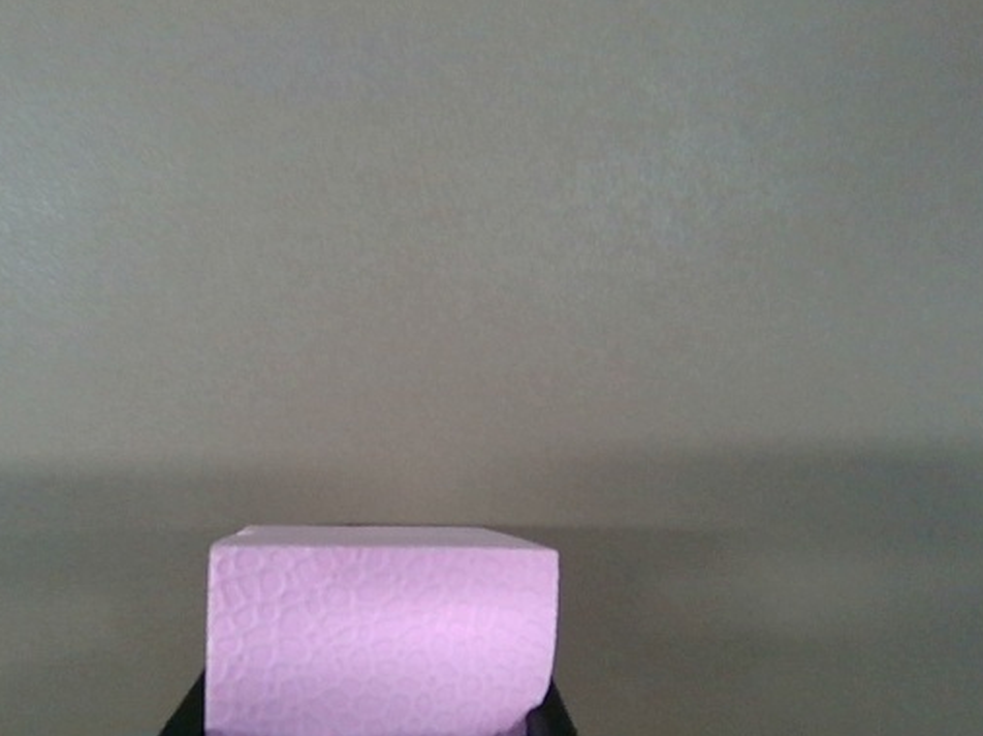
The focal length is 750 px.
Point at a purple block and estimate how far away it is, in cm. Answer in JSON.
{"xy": [379, 663], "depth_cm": 13.0}
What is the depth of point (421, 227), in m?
0.197
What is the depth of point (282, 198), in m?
0.195
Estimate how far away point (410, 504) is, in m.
0.205
